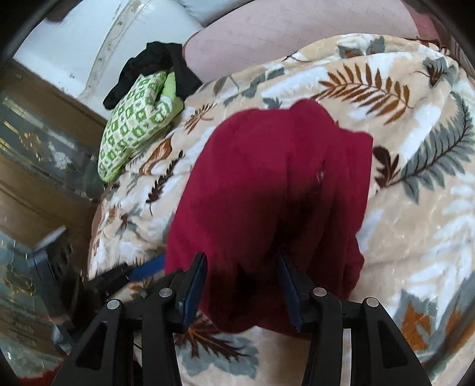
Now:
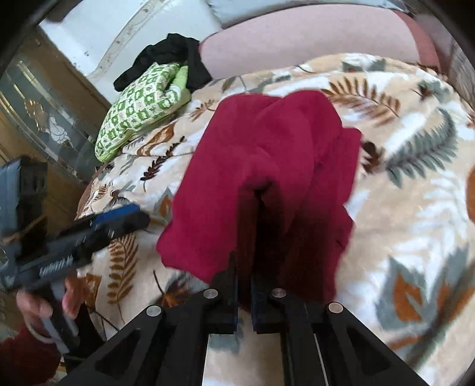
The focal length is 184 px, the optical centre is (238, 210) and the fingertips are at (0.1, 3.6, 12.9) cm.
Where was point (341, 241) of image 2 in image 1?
[351, 280]
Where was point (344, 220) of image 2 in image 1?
[354, 258]
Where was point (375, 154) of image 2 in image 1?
[389, 164]
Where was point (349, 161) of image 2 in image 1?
[360, 176]
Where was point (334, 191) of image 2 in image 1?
[342, 218]
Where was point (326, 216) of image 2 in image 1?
[336, 249]
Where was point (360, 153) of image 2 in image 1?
[373, 163]
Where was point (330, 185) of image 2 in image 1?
[338, 211]
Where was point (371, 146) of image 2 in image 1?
[384, 153]
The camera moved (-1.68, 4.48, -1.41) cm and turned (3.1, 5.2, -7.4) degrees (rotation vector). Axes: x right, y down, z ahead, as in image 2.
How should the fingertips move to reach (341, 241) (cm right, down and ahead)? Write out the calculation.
Match in image 1: (351, 280)
Lens distortion: too large to triangulate
Depth by eye ≈ 13.8 cm
Right of the camera ≈ 8.8 cm
Down from the camera ≈ 2.7 cm
Offset = (right, down, depth) − fingertips = (8.8, 2.7, 13.8) − (0.1, 3.6, 12.9) = (8.7, -0.9, 0.9) cm
Between the fingers? no
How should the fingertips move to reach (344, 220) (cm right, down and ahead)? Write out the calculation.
Match in image 1: (354, 258)
Lens distortion: too large to triangulate
Depth by eye ≈ 14.1 cm
Right of the camera ≈ 9.2 cm
Down from the camera ≈ 0.8 cm
Offset = (right, down, depth) − fingertips = (9.2, 0.8, 14.1) − (0.1, 3.6, 12.9) = (9.1, -2.8, 1.2) cm
Between the fingers? no
